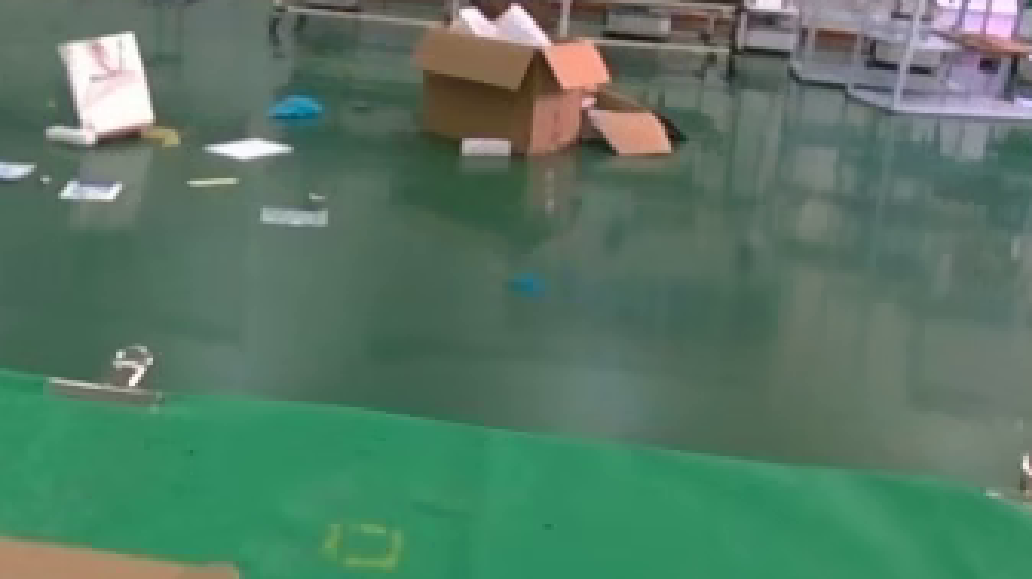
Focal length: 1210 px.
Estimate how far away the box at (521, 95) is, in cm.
445.9
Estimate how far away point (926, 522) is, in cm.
70.5
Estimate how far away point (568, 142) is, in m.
4.53
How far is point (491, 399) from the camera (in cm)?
251.5
